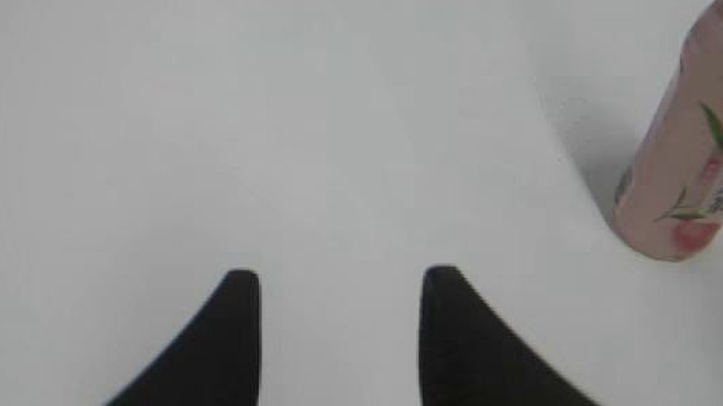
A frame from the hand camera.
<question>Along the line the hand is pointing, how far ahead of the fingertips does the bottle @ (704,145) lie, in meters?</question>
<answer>0.234</answer>
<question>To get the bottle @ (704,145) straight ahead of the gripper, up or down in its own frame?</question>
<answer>down</answer>
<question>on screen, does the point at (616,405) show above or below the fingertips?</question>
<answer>below</answer>
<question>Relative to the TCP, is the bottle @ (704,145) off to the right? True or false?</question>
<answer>true</answer>
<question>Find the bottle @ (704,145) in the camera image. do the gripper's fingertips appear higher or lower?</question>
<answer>lower</answer>
